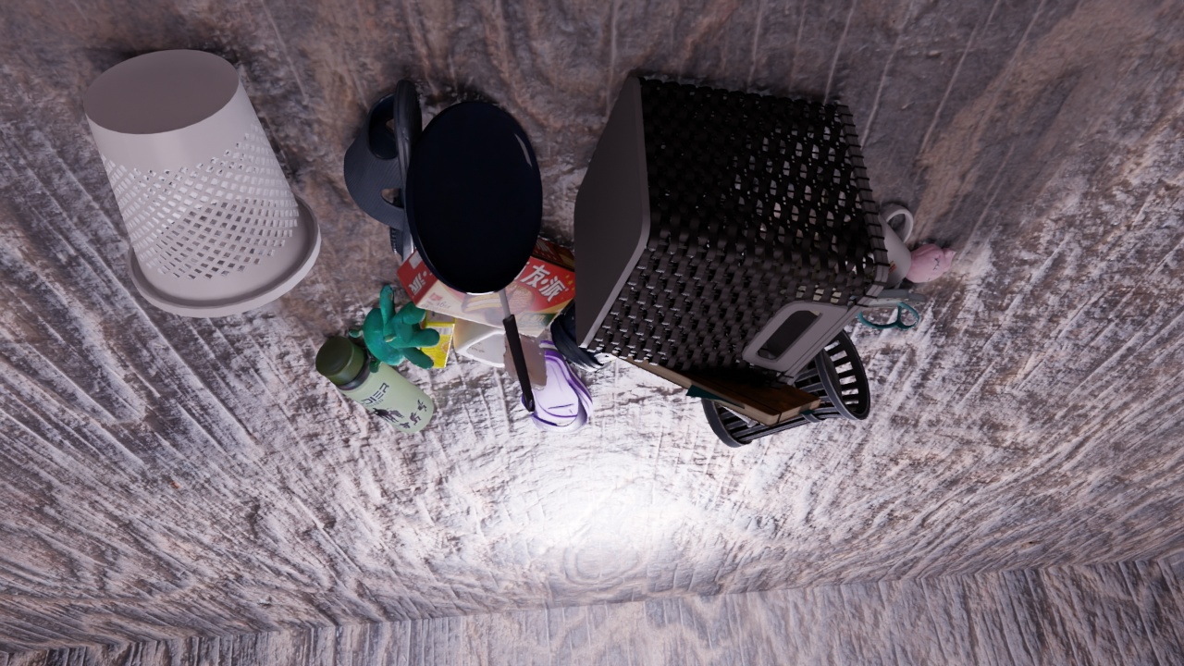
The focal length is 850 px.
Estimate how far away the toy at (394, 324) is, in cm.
117.8
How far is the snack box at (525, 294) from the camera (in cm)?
103.8
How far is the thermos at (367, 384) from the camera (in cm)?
133.3
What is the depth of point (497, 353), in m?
1.162
